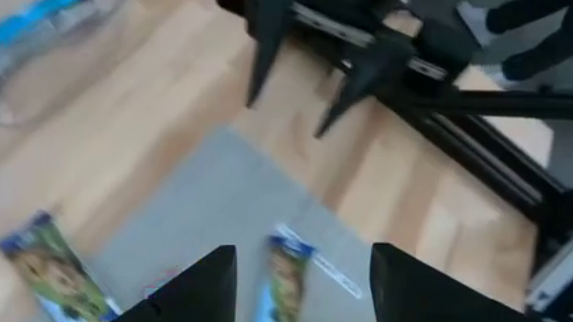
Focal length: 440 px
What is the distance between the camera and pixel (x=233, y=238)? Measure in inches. 14.2in
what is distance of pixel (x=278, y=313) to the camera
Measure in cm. 33.2cm
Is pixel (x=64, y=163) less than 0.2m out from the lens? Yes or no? No
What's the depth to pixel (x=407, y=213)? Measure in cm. 46.1cm
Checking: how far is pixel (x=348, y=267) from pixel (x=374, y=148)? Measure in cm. 14.7cm
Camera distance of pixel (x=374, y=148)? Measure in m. 0.486m
